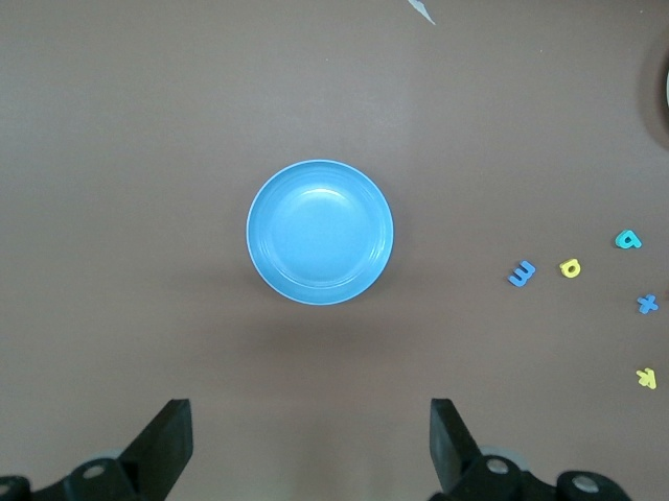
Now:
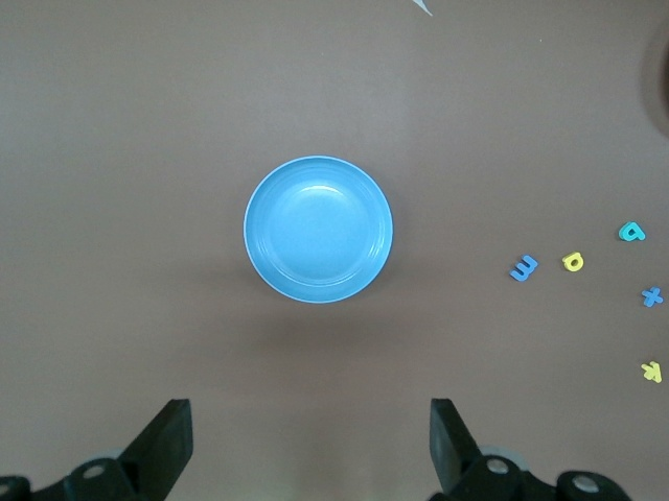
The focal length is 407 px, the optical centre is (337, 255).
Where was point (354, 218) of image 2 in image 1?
[356, 222]
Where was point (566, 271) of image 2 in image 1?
[563, 278]
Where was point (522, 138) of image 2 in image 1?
[521, 145]
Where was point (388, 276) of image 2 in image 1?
[388, 279]
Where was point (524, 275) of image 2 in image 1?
[522, 280]
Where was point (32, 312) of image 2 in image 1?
[35, 310]
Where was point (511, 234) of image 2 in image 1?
[510, 239]
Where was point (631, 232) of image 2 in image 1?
[628, 239]
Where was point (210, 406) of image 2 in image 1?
[210, 406]
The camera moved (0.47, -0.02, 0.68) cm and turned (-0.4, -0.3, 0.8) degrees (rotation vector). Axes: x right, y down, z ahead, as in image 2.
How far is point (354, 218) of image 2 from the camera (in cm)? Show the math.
Same point in image 1: (356, 222)
Lens distortion: small
With the camera's turn undone = (356, 222) rotated by (0.4, 0.3, -0.8) degrees = (358, 219)
Disparity in x = 358 − 354 = 4 px, too small to triangulate
Depth by eye ≈ 55.5 cm
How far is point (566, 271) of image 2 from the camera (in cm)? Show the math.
Same point in image 1: (563, 278)
Lens distortion: small
With the camera's turn undone = (563, 278) rotated by (0.4, 0.3, -0.8) degrees = (566, 272)
Disparity in y = 272 − 271 = 1 px, too small to triangulate
Depth by eye ≈ 58.3 cm
